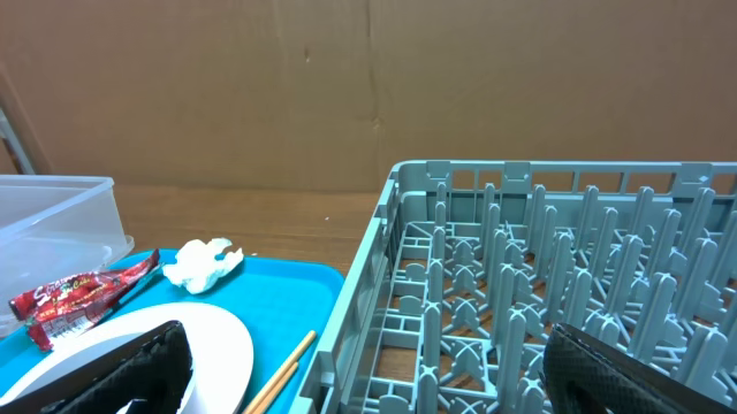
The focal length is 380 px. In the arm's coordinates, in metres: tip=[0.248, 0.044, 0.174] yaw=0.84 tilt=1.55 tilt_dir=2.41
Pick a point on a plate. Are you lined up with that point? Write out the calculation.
Plate: pixel (219, 338)
Spot straight below the gripper: below the image
Error right in the image: about -0.139 m
Error up in the image: about 0.173 m
Image right, in the arm's axes = (cos(yaw), sin(yaw)) = (cos(0.84), sin(0.84)) = (0.667, 0.745)
Image up, in the arm's axes = (-sin(yaw), cos(yaw)) = (-0.745, 0.667)
Move = error right * image right + error up * image up = -0.139 * (0.667, 0.745) + 0.173 * (-0.745, 0.667) = (-0.222, 0.012) m
New position = tip + move = (0.248, 0.044) + (-0.222, 0.012) = (0.026, 0.056) m
Length of the move = sqrt((-0.222)^2 + 0.012^2) = 0.222 m
Lined up (within 0.02 m)? 0.222 >= 0.02, so no
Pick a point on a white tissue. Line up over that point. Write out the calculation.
White tissue: pixel (198, 270)
Spot straight below the gripper: below the image
Error right in the image: about -0.194 m
Error up in the image: about 0.264 m
Image right, in the arm's axes = (cos(yaw), sin(yaw)) = (cos(0.84), sin(0.84)) = (0.667, 0.745)
Image up, in the arm's axes = (-sin(yaw), cos(yaw)) = (-0.745, 0.667)
Move = error right * image right + error up * image up = -0.194 * (0.667, 0.745) + 0.264 * (-0.745, 0.667) = (-0.326, 0.032) m
New position = tip + move = (0.248, 0.044) + (-0.326, 0.032) = (-0.078, 0.076) m
Length of the move = sqrt((-0.326)^2 + 0.032^2) = 0.328 m
Lined up before moving (within 0.02 m)? 0.328 >= 0.02, so no
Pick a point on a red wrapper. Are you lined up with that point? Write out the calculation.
Red wrapper: pixel (62, 308)
Spot straight below the gripper: below the image
Error right in the image: about -0.302 m
Error up in the image: about 0.206 m
Image right, in the arm's axes = (cos(yaw), sin(yaw)) = (cos(0.84), sin(0.84)) = (0.667, 0.745)
Image up, in the arm's axes = (-sin(yaw), cos(yaw)) = (-0.745, 0.667)
Move = error right * image right + error up * image up = -0.302 * (0.667, 0.745) + 0.206 * (-0.745, 0.667) = (-0.355, -0.088) m
New position = tip + move = (0.248, 0.044) + (-0.355, -0.088) = (-0.107, -0.044) m
Length of the move = sqrt((-0.355)^2 + (-0.088)^2) = 0.366 m
Lined up (within 0.02 m)? 0.366 >= 0.02, so no
